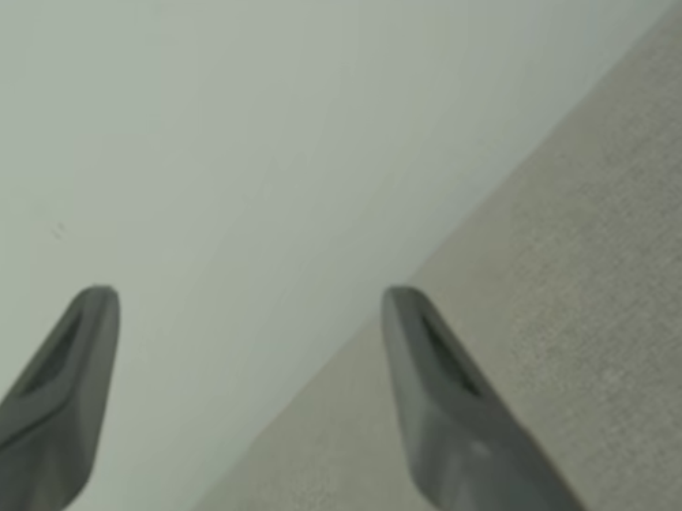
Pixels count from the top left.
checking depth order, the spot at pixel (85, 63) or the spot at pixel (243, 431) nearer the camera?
The spot at pixel (85, 63).
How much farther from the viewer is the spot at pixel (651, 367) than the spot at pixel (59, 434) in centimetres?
17.6cm.
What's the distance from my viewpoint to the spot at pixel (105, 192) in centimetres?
63.8cm.
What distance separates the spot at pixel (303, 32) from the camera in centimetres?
56.2cm.
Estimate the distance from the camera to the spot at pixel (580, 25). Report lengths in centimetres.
56.1cm.
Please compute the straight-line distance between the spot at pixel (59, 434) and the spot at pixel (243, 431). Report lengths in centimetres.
75.2cm.
